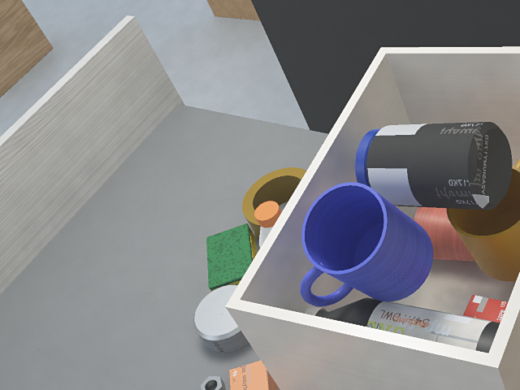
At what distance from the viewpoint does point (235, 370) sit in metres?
0.954

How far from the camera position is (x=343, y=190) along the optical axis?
755 mm

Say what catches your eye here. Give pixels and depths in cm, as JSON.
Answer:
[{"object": "sponge", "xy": [230, 256], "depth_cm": 110.3}]

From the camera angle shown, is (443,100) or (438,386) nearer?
(438,386)

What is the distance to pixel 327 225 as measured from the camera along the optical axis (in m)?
0.783

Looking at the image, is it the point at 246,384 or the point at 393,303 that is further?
the point at 246,384

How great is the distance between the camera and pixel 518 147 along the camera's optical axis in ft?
3.182

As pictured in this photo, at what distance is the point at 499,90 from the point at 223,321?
1.387ft

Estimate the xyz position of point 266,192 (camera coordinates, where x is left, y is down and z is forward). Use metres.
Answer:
(-0.010, -0.003, 1.160)

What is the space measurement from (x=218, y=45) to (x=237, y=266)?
224.6 cm

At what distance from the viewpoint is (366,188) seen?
73.2cm

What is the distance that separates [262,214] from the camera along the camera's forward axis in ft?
3.125

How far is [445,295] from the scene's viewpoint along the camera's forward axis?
95.9cm

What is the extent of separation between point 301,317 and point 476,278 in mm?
314

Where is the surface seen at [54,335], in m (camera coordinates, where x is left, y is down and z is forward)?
(0.289, 0.197, 1.170)

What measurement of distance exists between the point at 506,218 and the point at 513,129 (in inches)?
4.33

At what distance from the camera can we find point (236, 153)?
130.6cm
